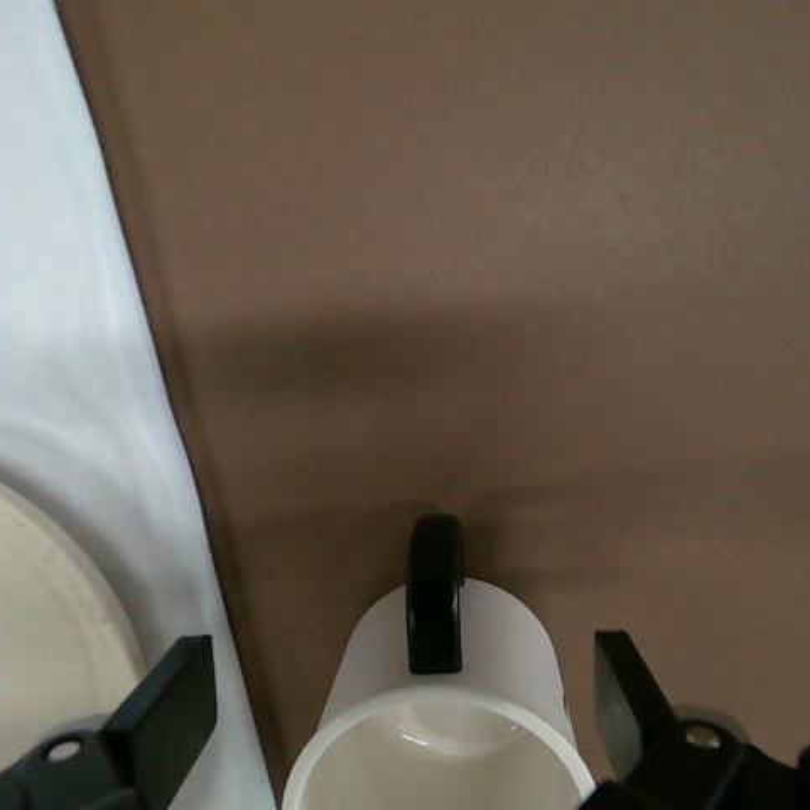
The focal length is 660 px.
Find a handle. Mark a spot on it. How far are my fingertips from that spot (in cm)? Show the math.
Where the fingertips would meet: at (405, 645), depth ≈ 16.4 cm
Handle: at (434, 574), depth ≈ 19.6 cm
Forward = object depth − fingertip depth = 19.6 − 16.4 = 3.2 cm
Right of the fingertips ≈ 0.7 cm
Down from the fingertips ≈ -1.0 cm
Straight-line distance = √(forward² + right² + down²) = √(3.2² + 0.7² + (-1.0)²) = 3.4 cm
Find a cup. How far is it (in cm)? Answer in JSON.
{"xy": [495, 734], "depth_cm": 27.1}
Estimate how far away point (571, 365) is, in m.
0.247
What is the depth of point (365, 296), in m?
0.246
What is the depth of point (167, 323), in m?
0.252
